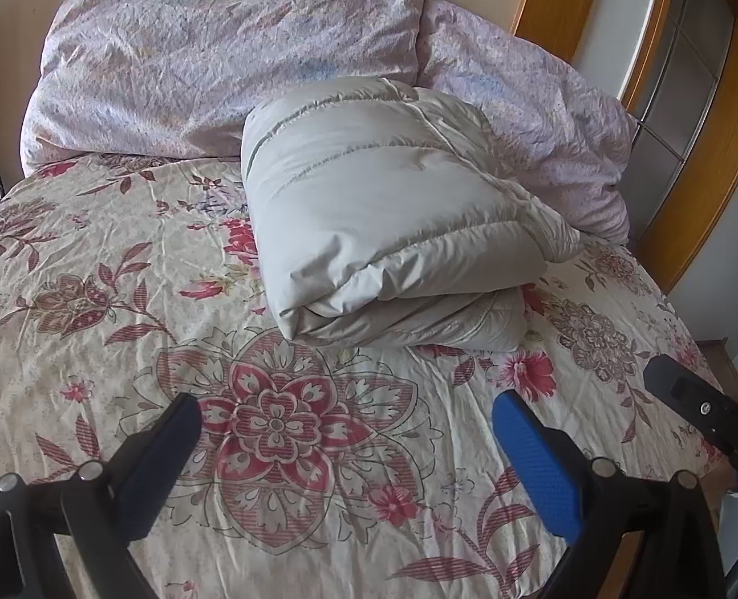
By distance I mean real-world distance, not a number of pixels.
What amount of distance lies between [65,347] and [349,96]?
330 millimetres

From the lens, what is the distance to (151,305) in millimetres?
238

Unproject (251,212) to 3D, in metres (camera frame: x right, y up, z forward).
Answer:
(-0.091, 0.068, 0.254)

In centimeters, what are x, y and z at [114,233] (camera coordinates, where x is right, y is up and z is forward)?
(-25.6, 6.8, 28.1)

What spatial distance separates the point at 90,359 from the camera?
188mm

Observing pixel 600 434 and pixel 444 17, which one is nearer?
pixel 600 434

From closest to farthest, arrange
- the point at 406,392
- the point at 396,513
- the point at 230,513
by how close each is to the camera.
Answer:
the point at 230,513 < the point at 396,513 < the point at 406,392

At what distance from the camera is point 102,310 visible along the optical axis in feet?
0.717

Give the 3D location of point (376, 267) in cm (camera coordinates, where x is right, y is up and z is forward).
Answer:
(0.4, 1.8, 19.7)

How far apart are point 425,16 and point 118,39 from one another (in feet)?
1.581

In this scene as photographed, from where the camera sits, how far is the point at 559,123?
0.484 meters

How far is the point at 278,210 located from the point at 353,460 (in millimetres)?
170

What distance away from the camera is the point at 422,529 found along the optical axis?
0.576 ft

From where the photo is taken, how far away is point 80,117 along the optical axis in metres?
0.319

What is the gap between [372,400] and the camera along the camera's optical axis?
0.234 metres

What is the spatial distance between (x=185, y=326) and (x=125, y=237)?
14.1 centimetres

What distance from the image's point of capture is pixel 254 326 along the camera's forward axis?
10.00 inches

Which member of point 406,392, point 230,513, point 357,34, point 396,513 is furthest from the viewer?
point 357,34

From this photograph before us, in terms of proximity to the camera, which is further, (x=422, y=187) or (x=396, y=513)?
(x=422, y=187)

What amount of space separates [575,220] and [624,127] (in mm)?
301

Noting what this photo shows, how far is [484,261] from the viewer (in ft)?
0.737

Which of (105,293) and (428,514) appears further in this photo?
(105,293)

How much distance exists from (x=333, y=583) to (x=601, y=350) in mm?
373
